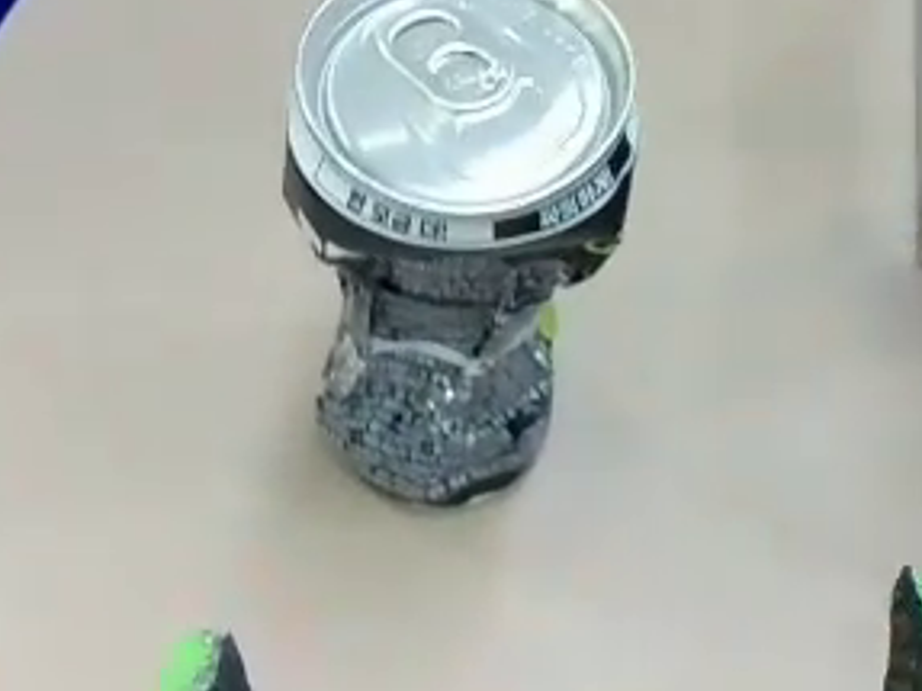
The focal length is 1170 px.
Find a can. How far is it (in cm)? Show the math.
Pixel: (461, 130)
Edge pixels: (293, 211), (616, 241)
Span in pixels = √((616 − 293)² + (241 − 211)²) = 324 px
True span ≈ 5.1 cm
Depth = focal length × true span / span in pixels = 1170 × 5.1 / 324 = 18.4 cm
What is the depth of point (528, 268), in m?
0.187
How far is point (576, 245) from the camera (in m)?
0.179
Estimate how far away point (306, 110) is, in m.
0.174
